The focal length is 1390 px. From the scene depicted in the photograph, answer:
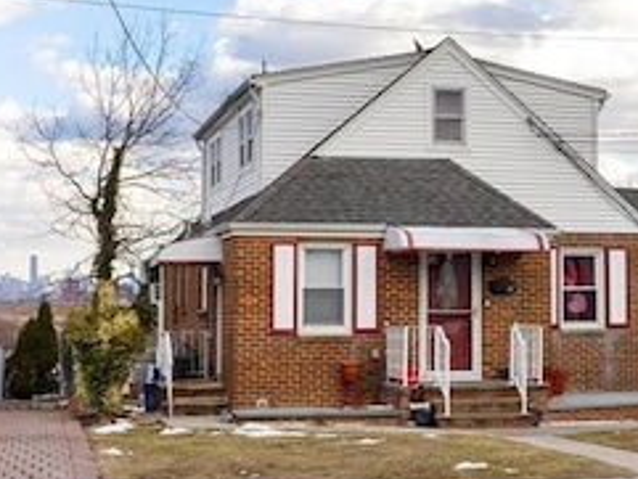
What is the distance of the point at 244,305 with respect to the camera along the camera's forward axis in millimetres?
22338

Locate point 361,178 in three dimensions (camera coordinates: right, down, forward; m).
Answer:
(0.74, -1.05, 23.97)

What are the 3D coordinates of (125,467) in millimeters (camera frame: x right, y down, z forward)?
(-2055, 2441, 15136)

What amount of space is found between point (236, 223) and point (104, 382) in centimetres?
321

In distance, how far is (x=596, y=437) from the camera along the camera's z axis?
1909 centimetres

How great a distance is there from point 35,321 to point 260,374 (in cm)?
1352

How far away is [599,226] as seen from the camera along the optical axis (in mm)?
24848

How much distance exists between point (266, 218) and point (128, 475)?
8.51 meters

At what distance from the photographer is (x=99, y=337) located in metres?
21.9

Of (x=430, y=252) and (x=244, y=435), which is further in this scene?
(x=430, y=252)

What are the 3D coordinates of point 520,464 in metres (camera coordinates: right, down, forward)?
(2.19, 2.45, 14.96)

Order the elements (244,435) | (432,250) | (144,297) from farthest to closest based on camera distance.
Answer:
(144,297), (432,250), (244,435)

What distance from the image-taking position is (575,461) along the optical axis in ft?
49.9

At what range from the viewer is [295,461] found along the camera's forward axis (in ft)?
50.4

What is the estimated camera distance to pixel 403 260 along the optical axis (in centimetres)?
2296

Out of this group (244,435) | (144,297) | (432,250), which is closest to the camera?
(244,435)

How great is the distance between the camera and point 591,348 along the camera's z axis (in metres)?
24.5

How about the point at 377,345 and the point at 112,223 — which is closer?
the point at 377,345

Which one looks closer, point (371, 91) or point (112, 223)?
point (371, 91)

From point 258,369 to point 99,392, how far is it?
2.47 metres

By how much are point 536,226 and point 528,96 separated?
11.6 feet

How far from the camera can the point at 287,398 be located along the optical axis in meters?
22.3

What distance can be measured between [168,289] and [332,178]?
26.8 feet
